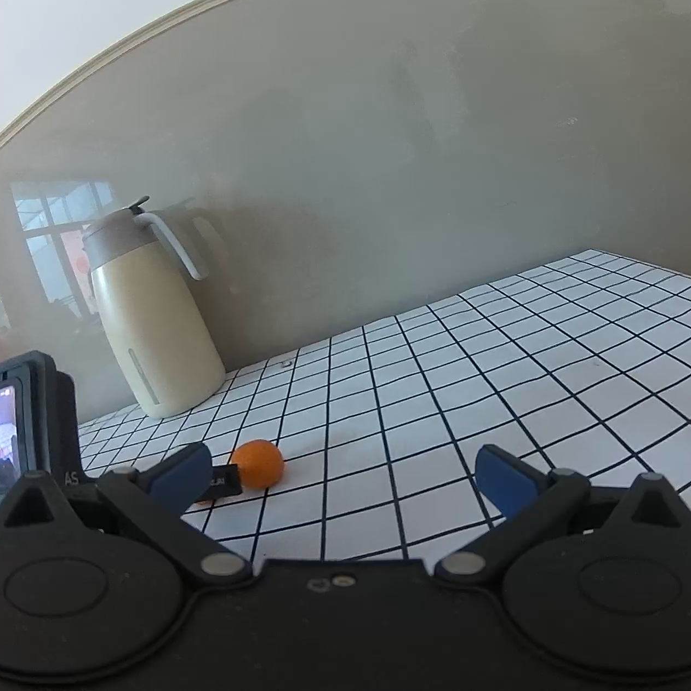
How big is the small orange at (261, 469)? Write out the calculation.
True size ≈ 3.7 cm
Edges: (247, 442), (271, 486)
Size in the image = √((271 − 247)² + (486 − 442)²) = 50 px
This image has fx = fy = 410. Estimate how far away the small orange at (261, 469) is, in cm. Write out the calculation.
Depth = focal length × true size / size in the image = 410 × 3.7 / 50 = 30.3 cm
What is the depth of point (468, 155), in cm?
50.9
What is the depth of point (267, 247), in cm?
54.9
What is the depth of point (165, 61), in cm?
45.1
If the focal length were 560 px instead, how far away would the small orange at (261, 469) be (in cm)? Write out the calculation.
Depth = focal length × true size / size in the image = 560 × 3.7 / 50 = 41.4 cm
